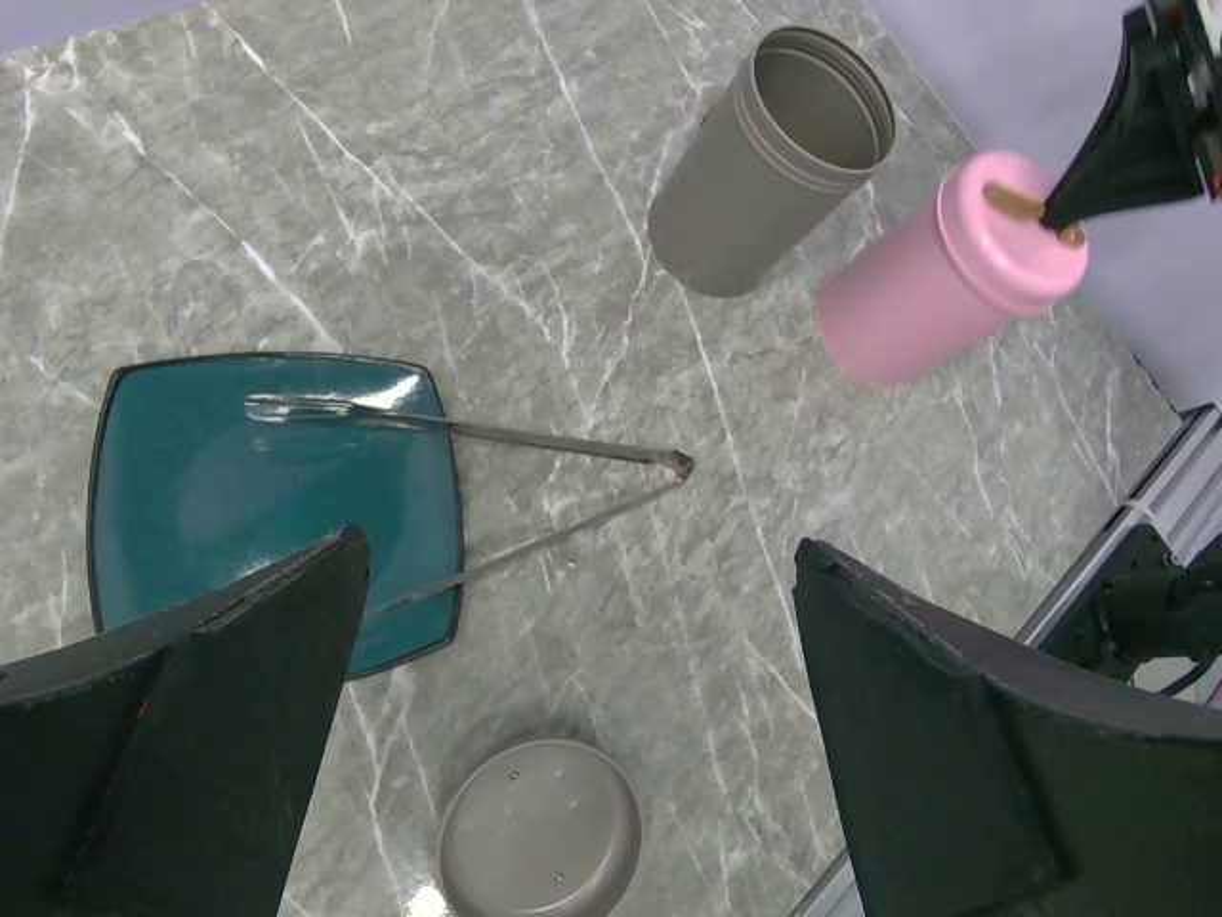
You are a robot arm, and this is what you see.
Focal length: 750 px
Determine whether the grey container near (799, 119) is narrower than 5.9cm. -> No
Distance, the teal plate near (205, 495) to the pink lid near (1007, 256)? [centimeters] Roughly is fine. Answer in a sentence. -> A straight line from the teal plate near (205, 495) to the pink lid near (1007, 256) would be 48cm long.
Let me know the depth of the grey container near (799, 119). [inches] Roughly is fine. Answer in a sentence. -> From where the picture was taken, the grey container near (799, 119) is about 20in away.
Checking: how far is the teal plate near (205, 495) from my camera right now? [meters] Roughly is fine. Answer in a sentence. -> Along the camera's viewing axis, the teal plate near (205, 495) is 0.40m out.
